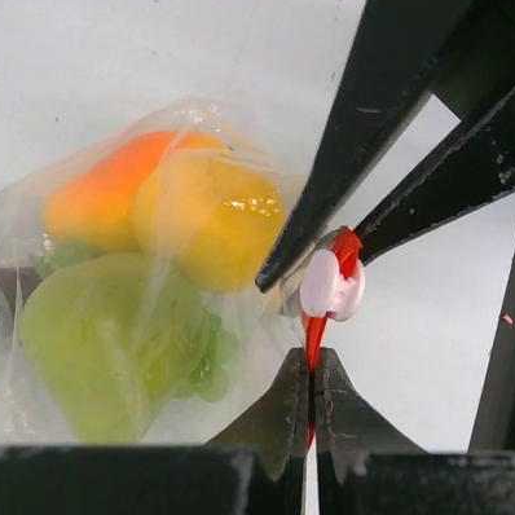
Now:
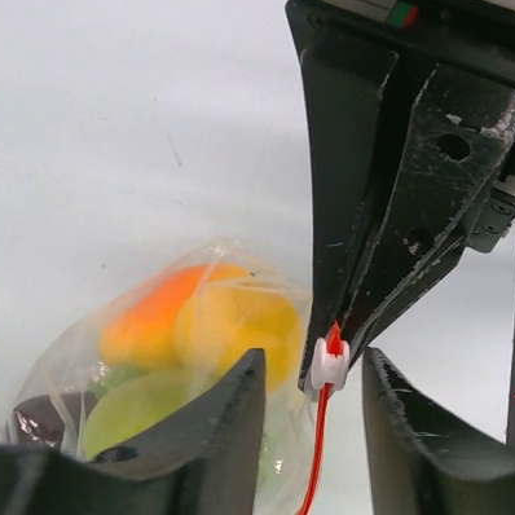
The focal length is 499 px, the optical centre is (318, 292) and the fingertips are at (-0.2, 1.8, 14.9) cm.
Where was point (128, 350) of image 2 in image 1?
[78, 223]
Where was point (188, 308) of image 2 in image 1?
[152, 180]
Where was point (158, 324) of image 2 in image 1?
[115, 195]
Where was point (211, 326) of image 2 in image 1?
[179, 206]
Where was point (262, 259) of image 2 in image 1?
[243, 132]
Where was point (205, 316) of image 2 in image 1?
[172, 192]
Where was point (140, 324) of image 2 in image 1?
[93, 193]
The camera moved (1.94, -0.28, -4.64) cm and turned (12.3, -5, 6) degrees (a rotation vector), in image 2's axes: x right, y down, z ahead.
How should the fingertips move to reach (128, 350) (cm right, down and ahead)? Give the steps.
Match in image 1: (78, 223)
Lens distortion: small
Without the rotation = (78, 223) rotated by (-12.3, 5, -6) degrees = (130, 353)
Disparity in y = 353 - 350 = 3 px, too small to triangulate
Depth by eye: about 31.8 cm
Right of the camera = (x - centre x) * depth / focal length = (128 - 318) * 31.8 / 499 = -12.1 cm
Down from the camera = (y - centre y) * depth / focal length = (350 - 292) * 31.8 / 499 = 3.7 cm
From the fingertips = (right, down, depth) - fingertips = (-12.1, 3.7, 31.8) - (-0.2, 1.8, 14.9) = (-11.9, 1.9, 16.9) cm
If I closed now, would that point be between the fingertips? no
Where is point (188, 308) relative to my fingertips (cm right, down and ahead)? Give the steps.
Match in image 1: (152, 180)
Lens distortion: small
Without the rotation = (152, 180) rotated by (-12.3, 5, -6) degrees = (197, 305)
Disparity in x = 197 - 188 = 9 px, too small to triangulate
Depth by eye: about 30.3 cm
Right of the camera = (x - centre x) * depth / focal length = (188 - 318) * 30.3 / 499 = -7.9 cm
Down from the camera = (y - centre y) * depth / focal length = (308 - 292) * 30.3 / 499 = 1.0 cm
From the fingertips = (right, down, depth) - fingertips = (-7.9, 1.0, 30.3) - (-0.2, 1.8, 14.9) = (-7.7, -0.8, 15.4) cm
If I closed now, would that point be between the fingertips? no
